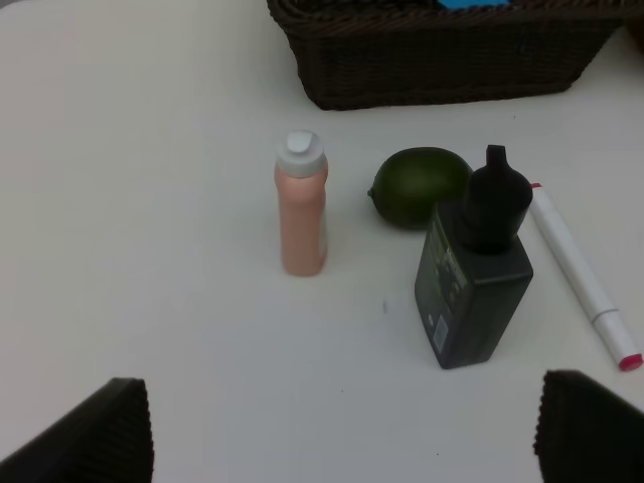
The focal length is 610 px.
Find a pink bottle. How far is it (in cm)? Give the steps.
Location: (301, 206)
Edge pixels: (279, 203), (325, 203)
Apparent span = 325 − 279 = 46 px
Physical span ≈ 2.9 cm
Distance from the camera = focal length × physical span ÷ apparent span = 610 × 2.9 ÷ 46 = 38.5 cm
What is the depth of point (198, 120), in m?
0.535
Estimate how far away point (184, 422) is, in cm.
37.1
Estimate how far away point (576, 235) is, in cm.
46.4
